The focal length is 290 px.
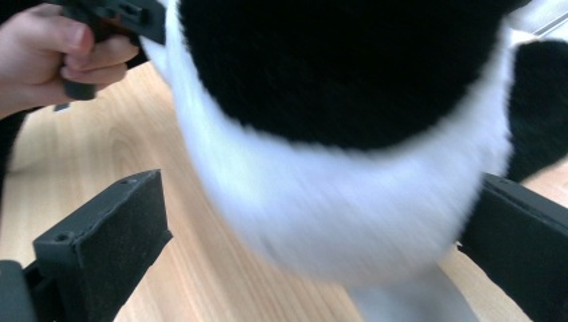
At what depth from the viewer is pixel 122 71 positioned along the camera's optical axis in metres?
0.233

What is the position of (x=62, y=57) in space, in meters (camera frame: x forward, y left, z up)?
(0.205, 0.157, 0.074)

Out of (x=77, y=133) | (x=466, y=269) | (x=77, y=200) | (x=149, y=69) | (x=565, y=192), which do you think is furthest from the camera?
(x=149, y=69)

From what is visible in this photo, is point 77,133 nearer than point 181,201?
No

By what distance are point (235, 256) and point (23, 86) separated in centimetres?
20.2

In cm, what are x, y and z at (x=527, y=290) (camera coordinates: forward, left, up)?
(6.8, -5.7, -3.0)

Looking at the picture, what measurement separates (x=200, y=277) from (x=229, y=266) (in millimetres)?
23

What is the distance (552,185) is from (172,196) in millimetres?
308

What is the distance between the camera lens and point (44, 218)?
28.2 cm

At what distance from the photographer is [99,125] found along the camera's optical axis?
0.376m

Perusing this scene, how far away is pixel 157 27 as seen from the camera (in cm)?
16.4

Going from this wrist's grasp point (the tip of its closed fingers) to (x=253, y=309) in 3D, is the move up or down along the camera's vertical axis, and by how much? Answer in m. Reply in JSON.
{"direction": "down", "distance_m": 0.091}

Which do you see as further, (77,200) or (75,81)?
(77,200)

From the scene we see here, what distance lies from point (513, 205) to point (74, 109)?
0.505 meters

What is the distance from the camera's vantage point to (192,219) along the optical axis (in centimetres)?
24.9

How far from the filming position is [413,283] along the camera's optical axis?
0.177 meters

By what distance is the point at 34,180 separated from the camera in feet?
1.064

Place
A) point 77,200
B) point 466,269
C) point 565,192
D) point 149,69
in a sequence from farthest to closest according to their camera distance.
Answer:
point 149,69, point 77,200, point 565,192, point 466,269

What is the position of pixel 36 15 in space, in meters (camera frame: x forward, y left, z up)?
(0.180, 0.153, 0.090)

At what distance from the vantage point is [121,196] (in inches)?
2.46

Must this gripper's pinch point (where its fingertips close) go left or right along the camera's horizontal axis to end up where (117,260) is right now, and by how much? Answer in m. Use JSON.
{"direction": "left", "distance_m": 0.043}

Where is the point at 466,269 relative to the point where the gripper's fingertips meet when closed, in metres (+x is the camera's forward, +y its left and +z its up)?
(0.073, -0.109, -0.063)

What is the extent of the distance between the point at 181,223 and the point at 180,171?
0.063m

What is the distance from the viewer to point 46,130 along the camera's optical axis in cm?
39.2

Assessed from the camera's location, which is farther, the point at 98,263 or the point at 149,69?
the point at 149,69

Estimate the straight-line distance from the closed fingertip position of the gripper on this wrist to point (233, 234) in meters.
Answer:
0.140

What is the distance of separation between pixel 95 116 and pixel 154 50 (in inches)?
11.17
